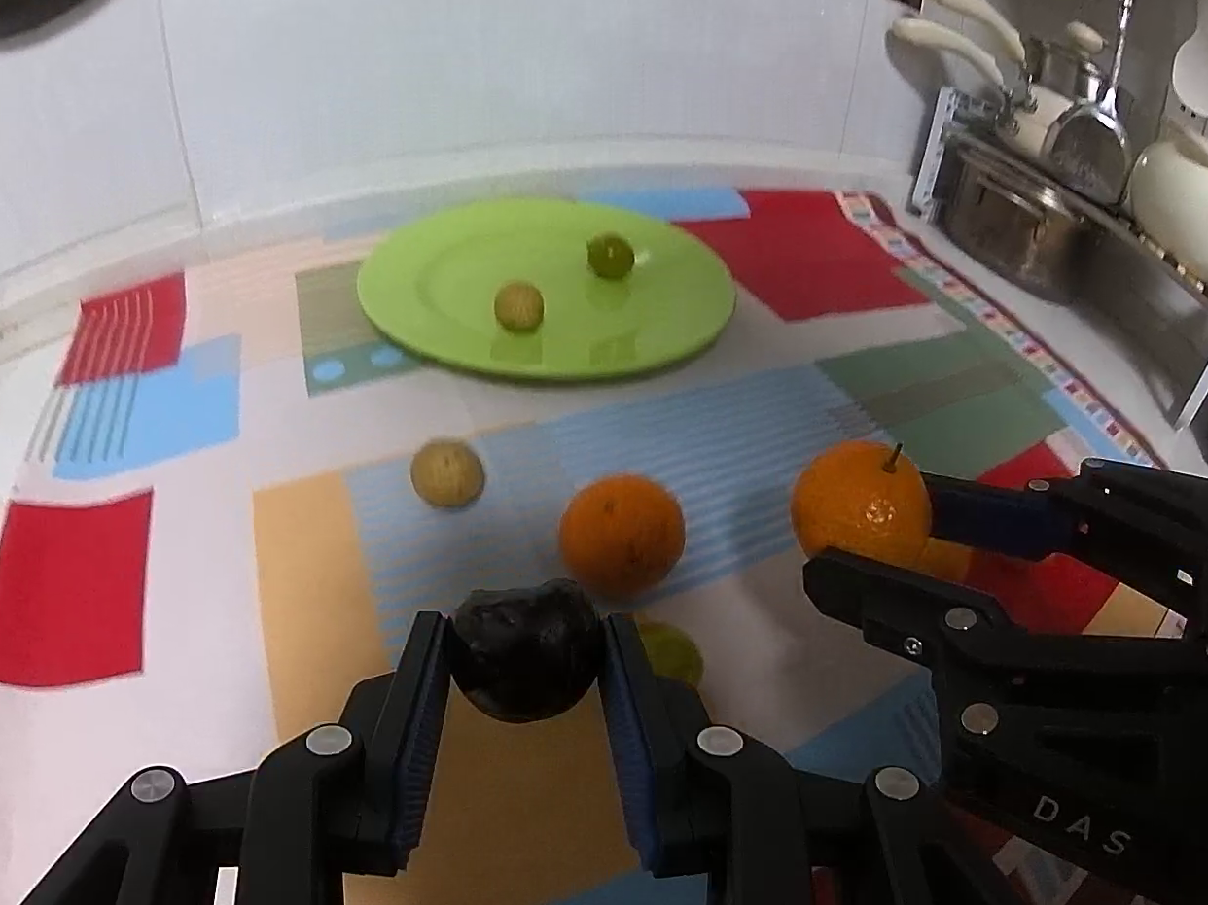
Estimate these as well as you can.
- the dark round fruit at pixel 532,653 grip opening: 2.9 cm
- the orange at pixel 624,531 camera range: 18.2 cm
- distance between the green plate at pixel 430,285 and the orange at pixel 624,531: 21.9 cm
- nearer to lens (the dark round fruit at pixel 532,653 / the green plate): the dark round fruit
